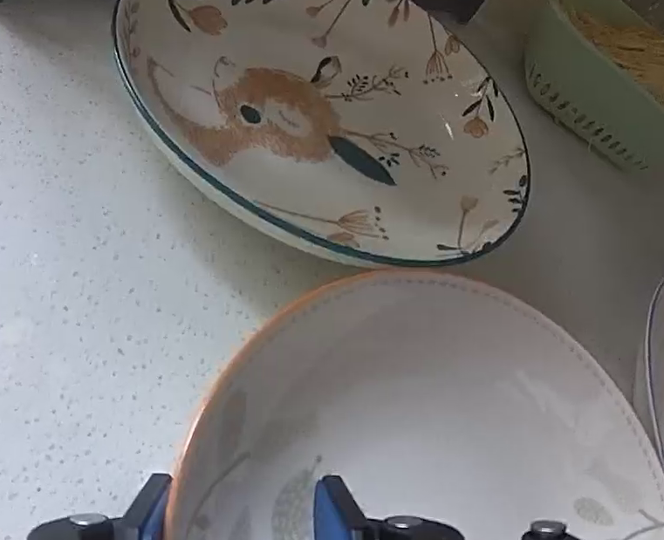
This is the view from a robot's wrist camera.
Question: How far back from the lens is the spot at 243,83, in centimeters?
Answer: 26.4 centimeters

Question: depth of the spot at 6,509
Answer in centimeters.
Answer: 14.7 centimeters

Question: distance from the spot at 476,69 to the spot at 6,509, in centimeters?
Answer: 27.9 centimeters

Question: Which is the more distant of the spot at 654,273 and the spot at 431,430?
Answer: The spot at 654,273

Question: Using depth, how far is the spot at 243,83 from the spot at 34,305, in centimeters?
Answer: 13.2 centimeters

Question: Which of the spot at 578,52 and the spot at 34,305 is at the greater distance from the camera?
Answer: The spot at 578,52

Question: what is distance of the spot at 476,69 to the camera
Answer in centimeters.
Answer: 31.3 centimeters

Question: How far would I have to move to get from the spot at 578,52 to the spot at 654,273 in a straight line, in centimeters?
Answer: 13.1 centimeters

